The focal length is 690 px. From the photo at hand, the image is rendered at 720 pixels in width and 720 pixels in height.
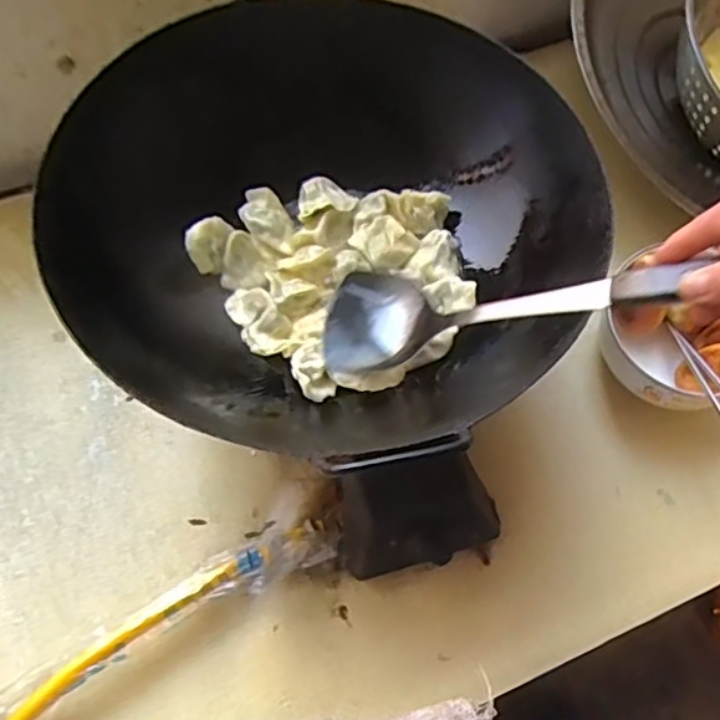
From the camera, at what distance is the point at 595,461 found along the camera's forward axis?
0.677 meters

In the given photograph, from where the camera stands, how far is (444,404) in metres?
0.618

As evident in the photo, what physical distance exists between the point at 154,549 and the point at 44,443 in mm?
158

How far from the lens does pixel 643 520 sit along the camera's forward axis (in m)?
0.656

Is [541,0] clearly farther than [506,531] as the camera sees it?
Yes

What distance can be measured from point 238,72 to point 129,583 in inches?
18.78

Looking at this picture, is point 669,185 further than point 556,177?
Yes

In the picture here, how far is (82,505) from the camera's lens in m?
0.677

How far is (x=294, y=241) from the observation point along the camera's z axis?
2.195ft

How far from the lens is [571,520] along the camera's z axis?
657 millimetres

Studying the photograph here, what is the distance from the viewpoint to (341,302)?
57.1cm

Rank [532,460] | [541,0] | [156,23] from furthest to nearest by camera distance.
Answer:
[541,0]
[156,23]
[532,460]

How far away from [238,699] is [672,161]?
0.727 m

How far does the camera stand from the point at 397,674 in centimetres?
60.6

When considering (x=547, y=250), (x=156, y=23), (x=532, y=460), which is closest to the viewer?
(x=547, y=250)

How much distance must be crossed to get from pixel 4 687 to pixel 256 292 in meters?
0.404

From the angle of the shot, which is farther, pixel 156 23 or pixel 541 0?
pixel 541 0

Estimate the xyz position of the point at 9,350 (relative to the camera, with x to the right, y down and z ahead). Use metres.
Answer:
(-0.360, -0.007, 0.756)

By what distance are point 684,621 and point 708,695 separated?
135 millimetres

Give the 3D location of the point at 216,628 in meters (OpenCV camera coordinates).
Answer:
(-0.131, 0.247, 0.631)

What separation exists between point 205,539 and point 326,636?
0.148m

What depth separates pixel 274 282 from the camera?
2.124ft

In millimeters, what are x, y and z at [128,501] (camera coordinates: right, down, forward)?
(-222, 138, 682)
